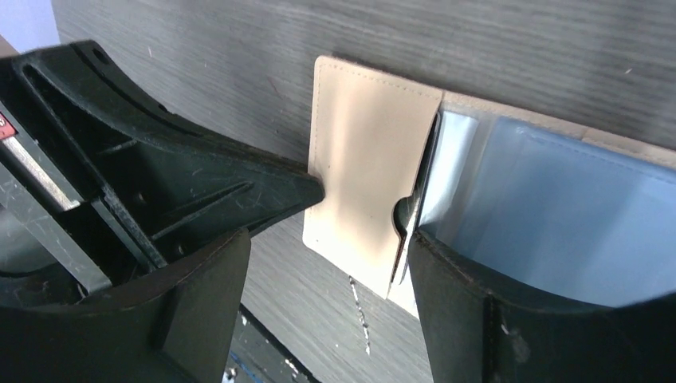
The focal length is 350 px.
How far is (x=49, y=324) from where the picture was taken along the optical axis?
46 mm

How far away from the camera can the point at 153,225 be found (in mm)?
145

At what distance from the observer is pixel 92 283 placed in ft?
0.437

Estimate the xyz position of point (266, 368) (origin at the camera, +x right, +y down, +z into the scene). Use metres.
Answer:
(-0.057, 0.147, 0.292)

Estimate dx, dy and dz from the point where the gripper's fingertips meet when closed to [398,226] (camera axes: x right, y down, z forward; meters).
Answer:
(0.031, -0.005, 0.001)

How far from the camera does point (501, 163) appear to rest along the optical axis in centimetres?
11.5

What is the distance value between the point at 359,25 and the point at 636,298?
0.431ft

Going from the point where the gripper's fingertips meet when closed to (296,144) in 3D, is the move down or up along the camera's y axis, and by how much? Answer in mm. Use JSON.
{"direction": "up", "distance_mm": 46}

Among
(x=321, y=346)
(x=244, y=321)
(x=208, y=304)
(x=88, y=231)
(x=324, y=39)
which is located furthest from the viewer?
(x=244, y=321)

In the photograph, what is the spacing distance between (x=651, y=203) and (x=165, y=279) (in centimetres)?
13.2

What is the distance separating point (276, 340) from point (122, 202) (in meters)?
0.179

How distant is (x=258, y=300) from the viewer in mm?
265

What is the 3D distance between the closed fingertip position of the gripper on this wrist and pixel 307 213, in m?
0.041

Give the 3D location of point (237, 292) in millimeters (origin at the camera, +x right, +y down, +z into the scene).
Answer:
(-37, 37, 132)

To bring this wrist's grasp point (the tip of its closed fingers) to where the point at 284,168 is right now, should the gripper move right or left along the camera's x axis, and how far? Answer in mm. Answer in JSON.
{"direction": "left", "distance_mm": 20}

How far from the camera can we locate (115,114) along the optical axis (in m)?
0.124

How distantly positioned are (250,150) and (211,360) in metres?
0.091

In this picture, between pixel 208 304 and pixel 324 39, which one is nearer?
pixel 208 304

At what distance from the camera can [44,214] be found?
0.388 ft

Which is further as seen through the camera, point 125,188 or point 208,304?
point 125,188

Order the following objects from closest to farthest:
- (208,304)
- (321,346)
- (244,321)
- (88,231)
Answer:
(208,304) < (88,231) < (321,346) < (244,321)

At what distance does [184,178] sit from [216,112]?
9.1 cm

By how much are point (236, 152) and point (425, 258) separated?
3.60 inches

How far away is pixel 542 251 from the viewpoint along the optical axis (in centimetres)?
11.4

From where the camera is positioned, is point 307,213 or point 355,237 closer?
point 355,237

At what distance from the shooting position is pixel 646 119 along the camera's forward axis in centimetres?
9.1

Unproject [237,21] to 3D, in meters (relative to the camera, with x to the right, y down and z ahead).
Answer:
(-0.052, -0.094, 0.185)
